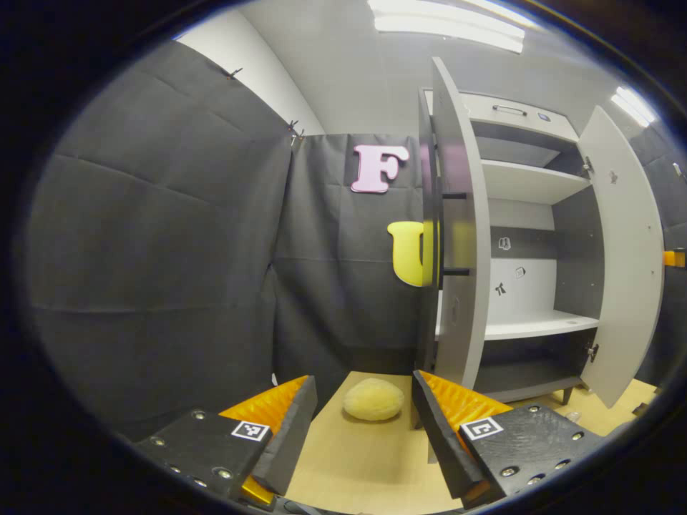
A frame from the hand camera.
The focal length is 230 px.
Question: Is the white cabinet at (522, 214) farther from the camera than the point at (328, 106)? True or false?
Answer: False

